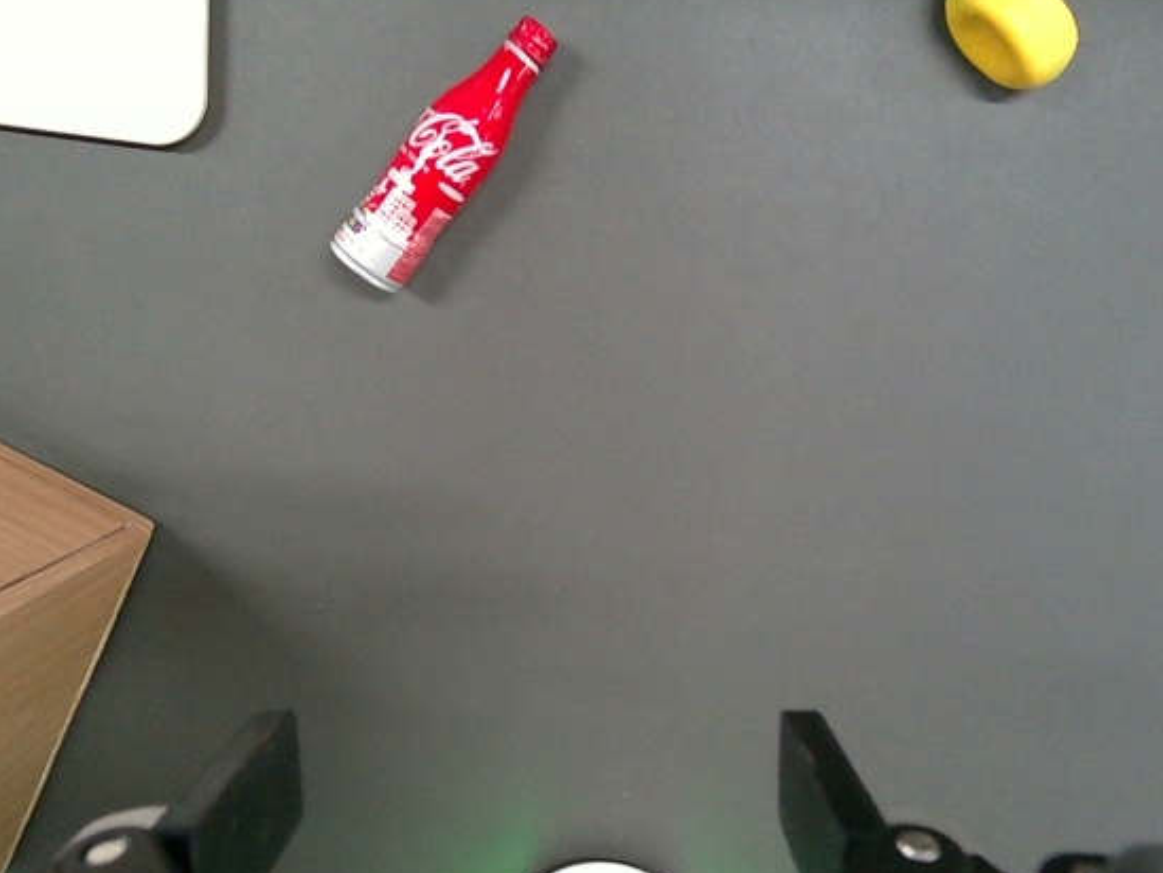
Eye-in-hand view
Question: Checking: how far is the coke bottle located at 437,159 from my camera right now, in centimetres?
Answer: Roughly 49.0 centimetres.

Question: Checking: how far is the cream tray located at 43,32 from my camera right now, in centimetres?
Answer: Roughly 52.4 centimetres.

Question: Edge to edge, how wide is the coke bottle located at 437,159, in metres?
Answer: It measures about 0.051 metres.

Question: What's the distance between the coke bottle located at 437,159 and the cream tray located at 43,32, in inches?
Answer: Straight line: 11.1 inches.

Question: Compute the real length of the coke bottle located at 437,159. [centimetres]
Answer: Around 18.7 centimetres, longest side.

